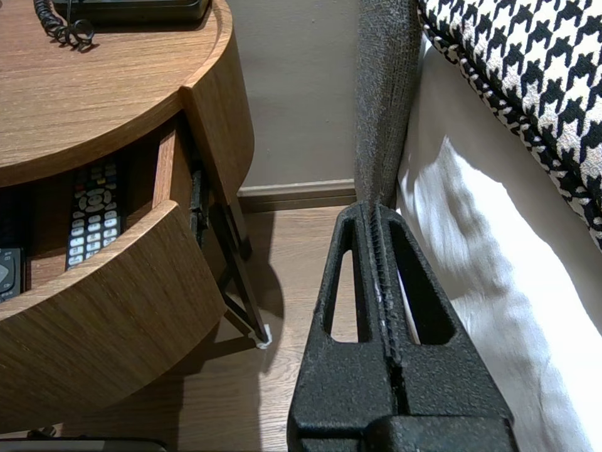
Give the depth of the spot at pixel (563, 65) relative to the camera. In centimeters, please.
23.0
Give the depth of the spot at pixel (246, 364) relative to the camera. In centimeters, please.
81.1
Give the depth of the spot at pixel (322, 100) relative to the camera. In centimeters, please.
80.6
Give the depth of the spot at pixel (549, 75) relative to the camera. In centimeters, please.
23.6
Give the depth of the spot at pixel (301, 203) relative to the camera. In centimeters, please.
103.6
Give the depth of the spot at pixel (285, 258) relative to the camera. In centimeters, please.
96.6
